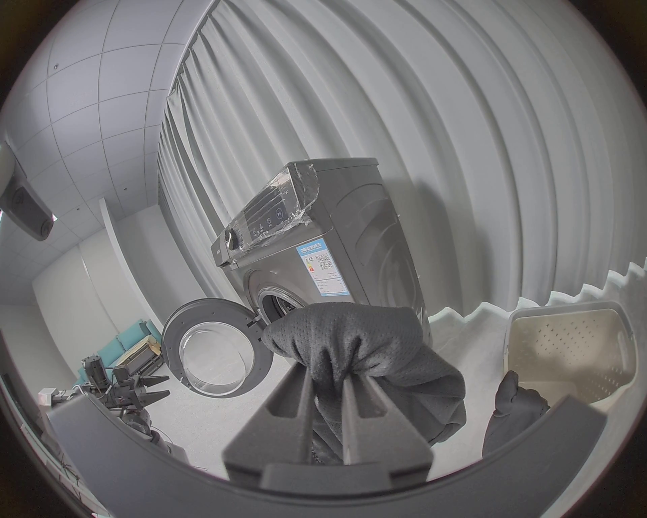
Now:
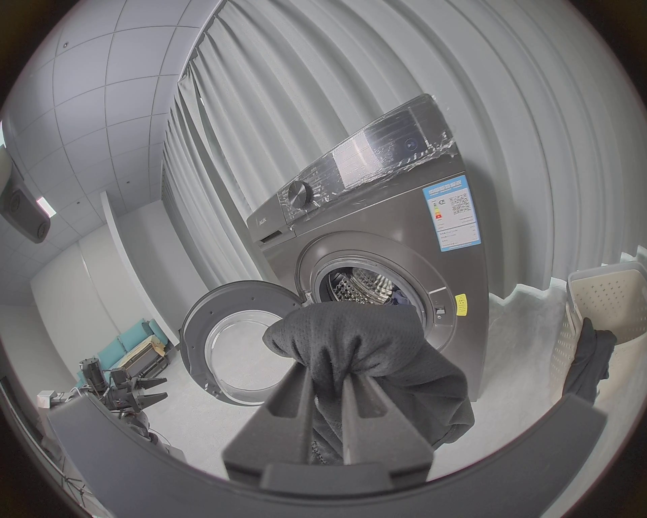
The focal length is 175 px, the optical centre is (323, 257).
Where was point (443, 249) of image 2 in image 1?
[322, 294]
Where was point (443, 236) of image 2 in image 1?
[319, 284]
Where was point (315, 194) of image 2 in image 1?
[239, 241]
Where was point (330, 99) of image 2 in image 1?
[293, 123]
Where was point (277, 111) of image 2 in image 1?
[248, 135]
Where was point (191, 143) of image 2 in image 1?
[180, 158]
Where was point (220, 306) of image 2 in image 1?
[188, 318]
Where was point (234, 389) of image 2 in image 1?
[202, 382]
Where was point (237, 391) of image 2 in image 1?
[204, 385]
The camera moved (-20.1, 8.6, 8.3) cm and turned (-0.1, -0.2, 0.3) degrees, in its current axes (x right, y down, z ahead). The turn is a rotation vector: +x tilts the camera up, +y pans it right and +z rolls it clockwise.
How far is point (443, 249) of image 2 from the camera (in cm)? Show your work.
Match in image 1: (322, 294)
Lens distortion: too large to triangulate
Estimated depth: about 26.1 cm
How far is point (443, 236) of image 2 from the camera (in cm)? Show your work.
Match in image 1: (319, 284)
Lens distortion: too large to triangulate
Estimated depth: about 25.0 cm
